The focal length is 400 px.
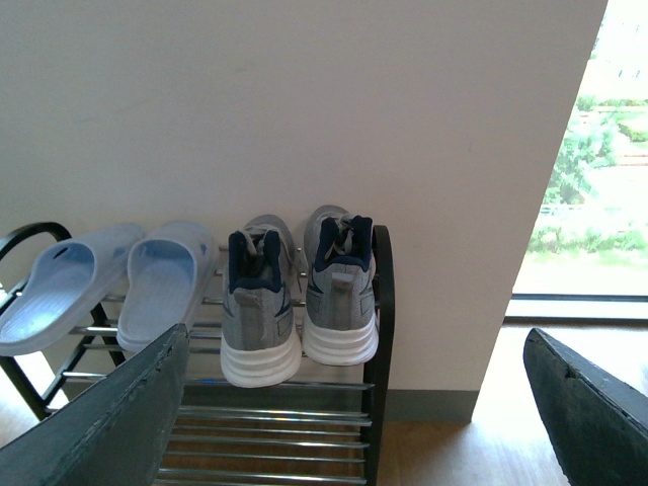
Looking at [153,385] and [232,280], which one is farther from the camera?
[232,280]

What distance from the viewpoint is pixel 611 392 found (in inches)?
2.95

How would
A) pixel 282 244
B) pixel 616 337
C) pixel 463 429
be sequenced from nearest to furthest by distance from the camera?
pixel 282 244
pixel 463 429
pixel 616 337

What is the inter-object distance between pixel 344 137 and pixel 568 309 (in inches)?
44.98

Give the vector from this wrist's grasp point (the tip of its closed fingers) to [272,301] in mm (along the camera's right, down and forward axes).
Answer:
(-60, 32, 309)

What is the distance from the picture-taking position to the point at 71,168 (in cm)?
58.3

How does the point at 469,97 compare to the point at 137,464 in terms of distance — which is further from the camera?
the point at 469,97

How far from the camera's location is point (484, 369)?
0.79 metres

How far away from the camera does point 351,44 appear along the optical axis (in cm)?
48.2

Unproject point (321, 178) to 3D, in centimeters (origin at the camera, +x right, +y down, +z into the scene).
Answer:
(-0.4, -9.9, 57.6)

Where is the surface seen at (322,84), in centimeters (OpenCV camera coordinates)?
(-0.2, -20.7, 50.9)

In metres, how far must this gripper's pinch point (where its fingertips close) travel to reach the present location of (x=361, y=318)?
0.32

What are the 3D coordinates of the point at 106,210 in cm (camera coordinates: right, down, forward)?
(-33.5, -5.8, 61.7)

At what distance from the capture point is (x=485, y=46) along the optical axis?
47.9 centimetres

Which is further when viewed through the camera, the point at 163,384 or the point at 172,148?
the point at 172,148

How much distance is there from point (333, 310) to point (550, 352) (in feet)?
1.06

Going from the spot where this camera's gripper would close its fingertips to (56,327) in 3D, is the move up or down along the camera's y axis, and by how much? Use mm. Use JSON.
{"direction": "down", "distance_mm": 63}

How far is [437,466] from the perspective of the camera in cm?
85.7

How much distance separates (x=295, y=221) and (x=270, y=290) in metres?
0.22

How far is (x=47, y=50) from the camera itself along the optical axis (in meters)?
0.50

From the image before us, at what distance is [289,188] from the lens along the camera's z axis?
58.6 cm

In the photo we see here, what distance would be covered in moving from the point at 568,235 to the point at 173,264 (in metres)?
1.16

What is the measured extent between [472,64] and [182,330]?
1.679 feet

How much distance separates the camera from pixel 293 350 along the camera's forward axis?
0.44 m

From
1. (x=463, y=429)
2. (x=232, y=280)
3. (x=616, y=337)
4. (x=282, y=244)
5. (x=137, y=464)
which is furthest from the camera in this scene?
(x=616, y=337)

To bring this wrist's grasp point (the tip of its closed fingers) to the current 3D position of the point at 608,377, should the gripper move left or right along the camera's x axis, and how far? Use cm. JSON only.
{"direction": "right", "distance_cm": 4.9}

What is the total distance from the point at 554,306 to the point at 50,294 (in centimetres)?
139.2
